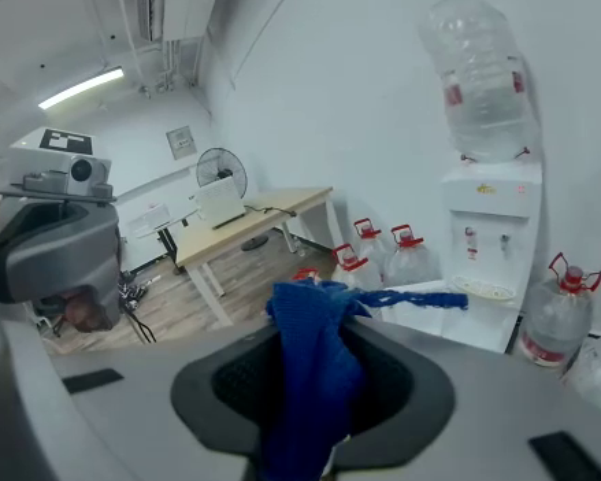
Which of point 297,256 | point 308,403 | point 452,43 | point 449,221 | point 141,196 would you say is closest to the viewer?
point 308,403

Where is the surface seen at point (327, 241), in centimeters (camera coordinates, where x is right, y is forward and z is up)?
(27.4, 206.7, -1.7)

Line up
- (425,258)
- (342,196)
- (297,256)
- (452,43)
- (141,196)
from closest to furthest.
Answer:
(452,43) → (425,258) → (342,196) → (297,256) → (141,196)

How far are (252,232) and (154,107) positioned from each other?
4.392 meters

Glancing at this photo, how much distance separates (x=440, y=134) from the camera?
70.4 cm

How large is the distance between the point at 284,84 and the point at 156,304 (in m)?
2.765

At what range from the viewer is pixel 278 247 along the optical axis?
2719mm

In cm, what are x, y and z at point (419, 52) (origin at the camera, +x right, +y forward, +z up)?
(48.4, 56.7, 77.5)

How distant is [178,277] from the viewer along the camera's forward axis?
2848mm

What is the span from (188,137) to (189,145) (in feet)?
0.585

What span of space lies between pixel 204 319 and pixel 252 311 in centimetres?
49.6

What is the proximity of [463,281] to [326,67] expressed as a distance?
1361 millimetres

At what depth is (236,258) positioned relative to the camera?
2839 millimetres

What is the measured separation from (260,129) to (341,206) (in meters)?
1.334

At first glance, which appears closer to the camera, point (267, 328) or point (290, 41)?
point (267, 328)

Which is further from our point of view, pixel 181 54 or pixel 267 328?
pixel 181 54

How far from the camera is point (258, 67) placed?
5.166 ft

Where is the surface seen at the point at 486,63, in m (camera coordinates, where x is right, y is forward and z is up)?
(0.466, 0.284, 0.437)

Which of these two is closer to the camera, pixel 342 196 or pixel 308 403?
pixel 308 403

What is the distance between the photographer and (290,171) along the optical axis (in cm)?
195.4

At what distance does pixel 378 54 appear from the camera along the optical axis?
0.713 metres

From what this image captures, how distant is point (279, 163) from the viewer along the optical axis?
206.3 cm

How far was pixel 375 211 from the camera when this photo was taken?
4.200ft
